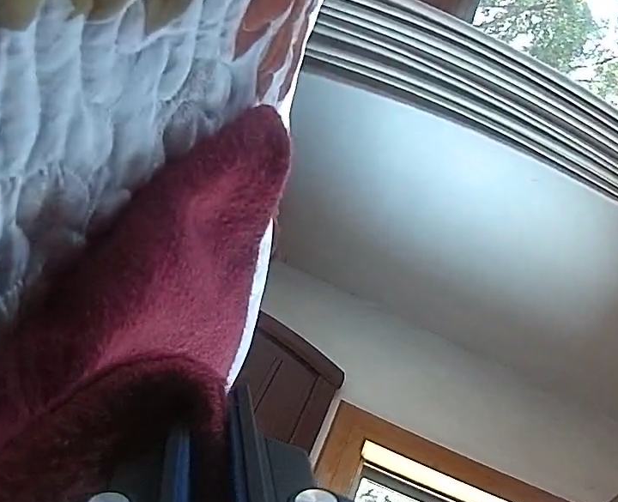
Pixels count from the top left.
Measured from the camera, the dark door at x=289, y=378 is 1.783m away.
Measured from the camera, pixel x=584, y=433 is 2.144m away.
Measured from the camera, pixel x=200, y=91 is 0.159m away.
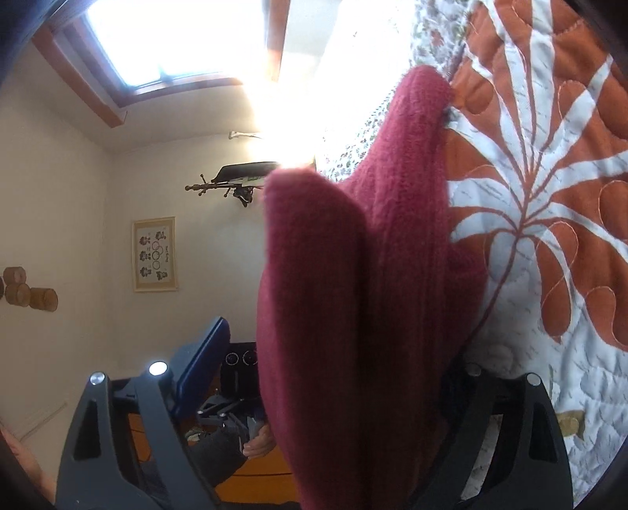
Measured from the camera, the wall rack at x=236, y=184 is 2.299m away.
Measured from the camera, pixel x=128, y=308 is 2.296m away.
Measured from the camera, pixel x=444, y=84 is 0.072m away.
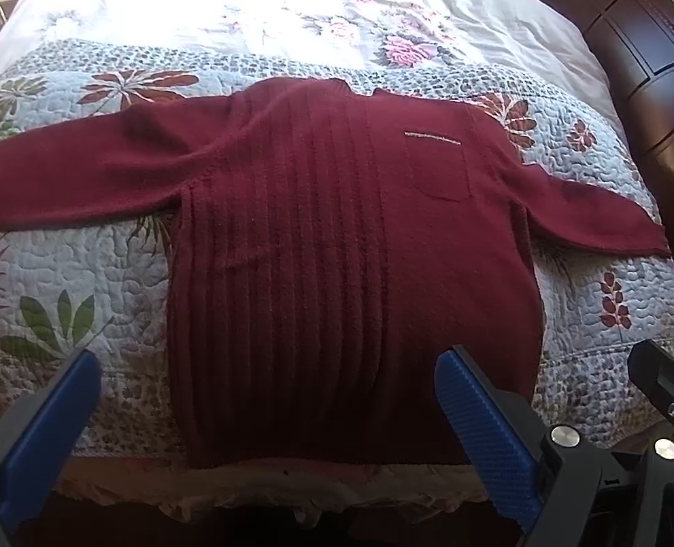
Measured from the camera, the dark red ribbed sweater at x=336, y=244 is 0.442m away.
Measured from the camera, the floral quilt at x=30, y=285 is 0.365m away.
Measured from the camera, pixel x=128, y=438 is 0.437m away.
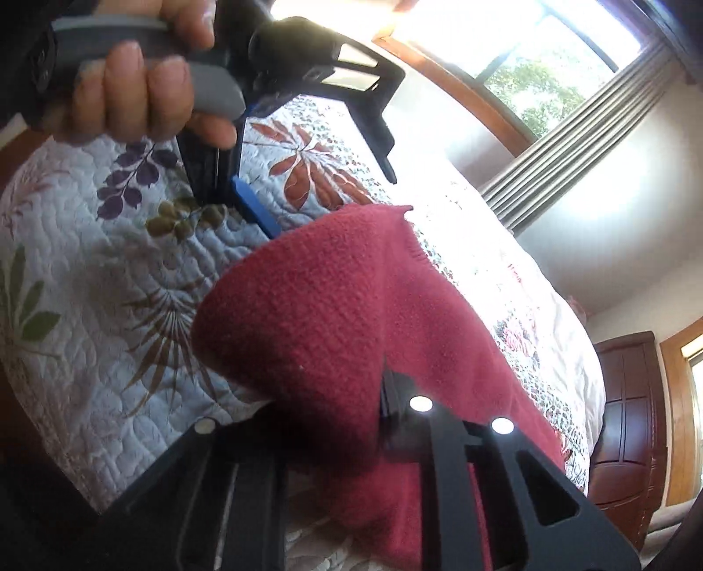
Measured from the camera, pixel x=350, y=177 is 0.298m away.
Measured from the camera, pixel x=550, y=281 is 1.546m away.
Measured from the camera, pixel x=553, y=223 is 1.331m away.
